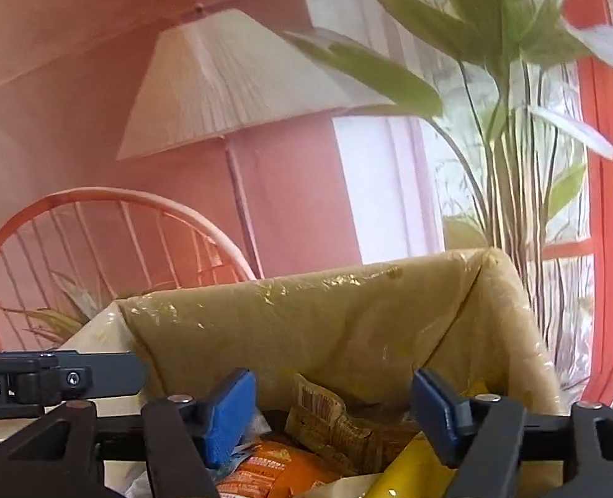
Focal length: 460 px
In camera coordinates, the spot at pixel (168,303) has a depth of 34.9cm.
The range from the camera to the spot at pixel (449,82) is 43.7cm.
Out of the spot at pixel (298,74) and the spot at pixel (32,386), closest to the camera is the spot at pixel (32,386).
